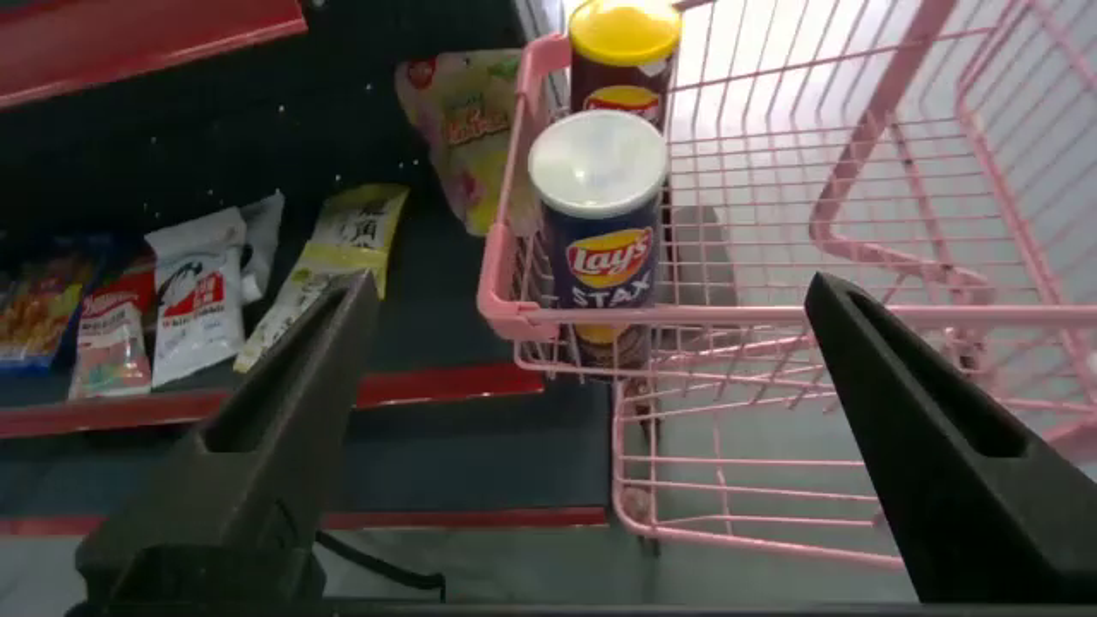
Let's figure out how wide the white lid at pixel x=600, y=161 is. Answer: 6.8 centimetres
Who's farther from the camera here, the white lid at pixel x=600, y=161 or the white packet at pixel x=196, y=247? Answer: The white packet
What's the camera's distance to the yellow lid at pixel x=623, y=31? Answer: 34.0 centimetres
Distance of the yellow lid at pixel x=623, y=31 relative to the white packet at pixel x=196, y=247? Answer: 67.1 centimetres
